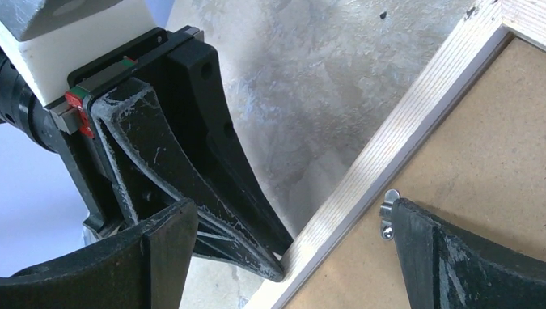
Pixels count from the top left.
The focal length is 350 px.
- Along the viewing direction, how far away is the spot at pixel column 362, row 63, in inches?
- About 7.3 in.
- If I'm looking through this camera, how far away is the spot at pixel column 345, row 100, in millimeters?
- About 192 mm.
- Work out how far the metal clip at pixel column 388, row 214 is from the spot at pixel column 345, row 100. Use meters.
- About 0.070 m.
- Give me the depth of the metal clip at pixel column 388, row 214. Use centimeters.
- About 15.2 cm.
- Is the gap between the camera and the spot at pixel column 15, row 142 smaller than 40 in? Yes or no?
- Yes.
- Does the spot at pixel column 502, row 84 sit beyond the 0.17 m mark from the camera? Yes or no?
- No.
